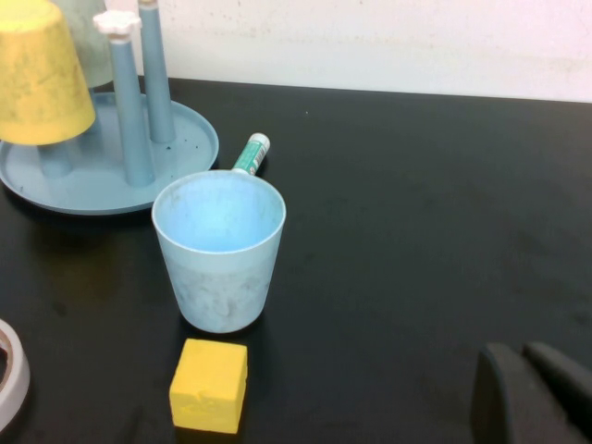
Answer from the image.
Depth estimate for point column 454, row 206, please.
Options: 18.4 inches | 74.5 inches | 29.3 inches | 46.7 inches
18.4 inches
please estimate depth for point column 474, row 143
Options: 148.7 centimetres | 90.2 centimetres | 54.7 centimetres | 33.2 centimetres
54.7 centimetres
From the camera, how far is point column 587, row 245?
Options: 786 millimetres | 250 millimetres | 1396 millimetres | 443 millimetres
443 millimetres
